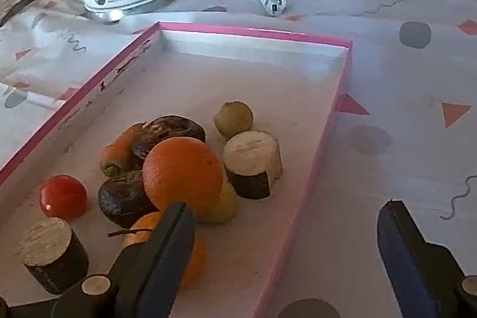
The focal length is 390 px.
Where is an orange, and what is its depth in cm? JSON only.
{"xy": [181, 168], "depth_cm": 17.0}
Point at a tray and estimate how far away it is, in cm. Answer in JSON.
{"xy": [181, 67], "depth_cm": 33.6}
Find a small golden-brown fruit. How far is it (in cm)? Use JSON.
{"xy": [224, 208], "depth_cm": 19.7}
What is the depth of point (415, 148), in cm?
25.5
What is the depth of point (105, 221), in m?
0.208
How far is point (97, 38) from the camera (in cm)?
39.1
